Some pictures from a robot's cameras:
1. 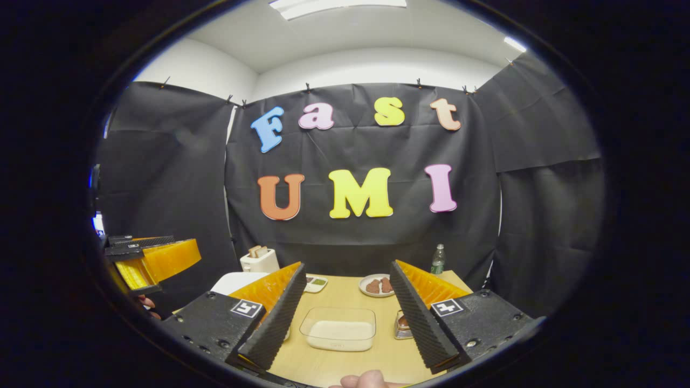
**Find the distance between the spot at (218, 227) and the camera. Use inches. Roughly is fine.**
around 32 inches

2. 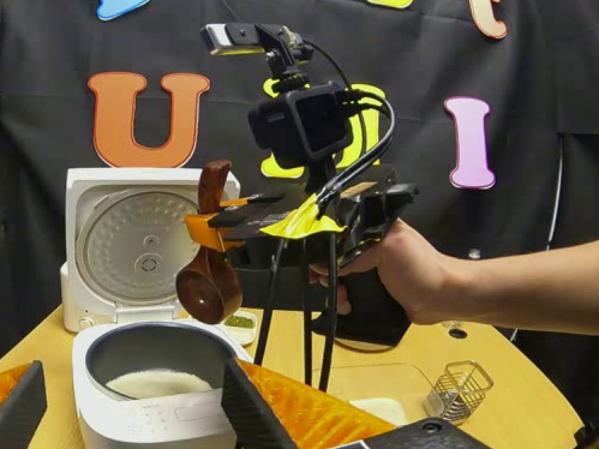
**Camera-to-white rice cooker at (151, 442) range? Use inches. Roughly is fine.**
around 11 inches

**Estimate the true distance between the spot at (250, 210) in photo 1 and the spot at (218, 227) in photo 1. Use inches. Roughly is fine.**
around 10 inches

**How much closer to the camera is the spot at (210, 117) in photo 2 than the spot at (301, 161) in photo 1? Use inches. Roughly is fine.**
6 inches

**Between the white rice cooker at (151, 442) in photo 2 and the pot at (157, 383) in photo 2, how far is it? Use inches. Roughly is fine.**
around 10 inches

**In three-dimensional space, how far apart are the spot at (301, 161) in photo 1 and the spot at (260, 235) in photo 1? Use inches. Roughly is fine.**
around 23 inches

